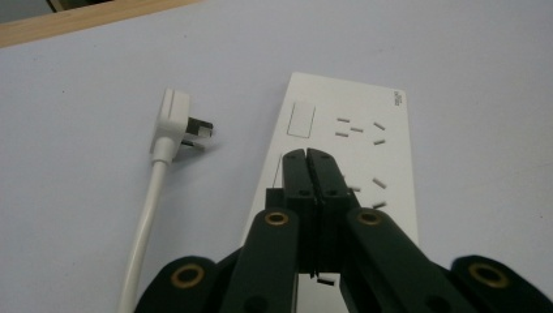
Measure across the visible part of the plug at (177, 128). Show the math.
Real span ≈ 3.2 cm
Opposite edges: (157, 123), (205, 136)
Span in pixels = √((205 − 157)² + (136 − 123)²) = 50 px
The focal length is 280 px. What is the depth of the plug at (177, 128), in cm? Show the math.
Distance = focal length × real span ÷ span in pixels = 280 × 3.2 ÷ 50 = 17.9 cm
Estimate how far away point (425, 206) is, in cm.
17.7
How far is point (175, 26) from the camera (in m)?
0.286
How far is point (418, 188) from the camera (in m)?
0.184
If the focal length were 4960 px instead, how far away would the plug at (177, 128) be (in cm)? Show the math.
Distance = focal length × real span ÷ span in pixels = 4960 × 3.2 ÷ 50 = 317.4 cm
